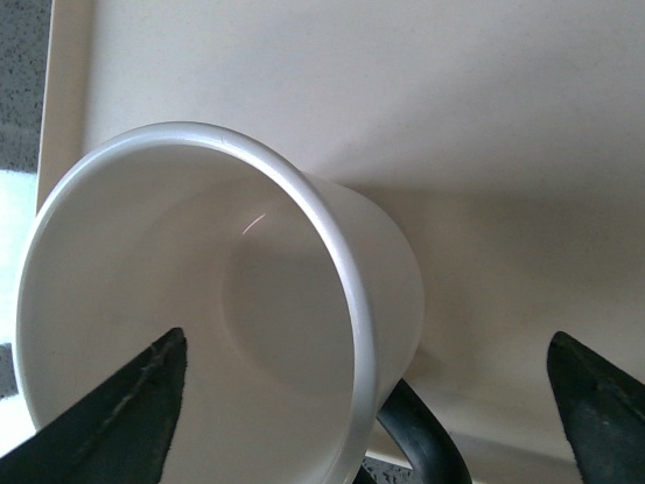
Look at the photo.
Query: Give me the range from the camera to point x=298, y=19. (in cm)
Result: 18.7 cm.
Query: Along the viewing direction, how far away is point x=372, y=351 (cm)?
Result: 8.6 cm.
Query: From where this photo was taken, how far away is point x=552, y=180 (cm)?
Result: 15.3 cm.
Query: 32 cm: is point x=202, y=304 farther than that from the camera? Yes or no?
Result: No.
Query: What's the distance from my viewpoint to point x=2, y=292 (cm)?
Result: 25.3 cm.
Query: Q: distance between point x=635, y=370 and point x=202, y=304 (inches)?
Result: 5.9 in.
